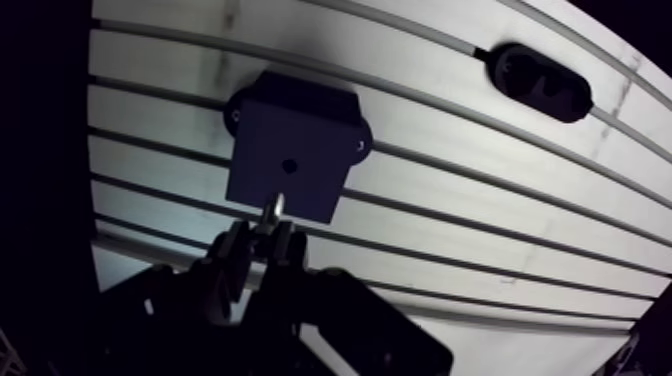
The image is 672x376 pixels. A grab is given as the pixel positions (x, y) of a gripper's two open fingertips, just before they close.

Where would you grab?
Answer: [[513, 124], [560, 43]]

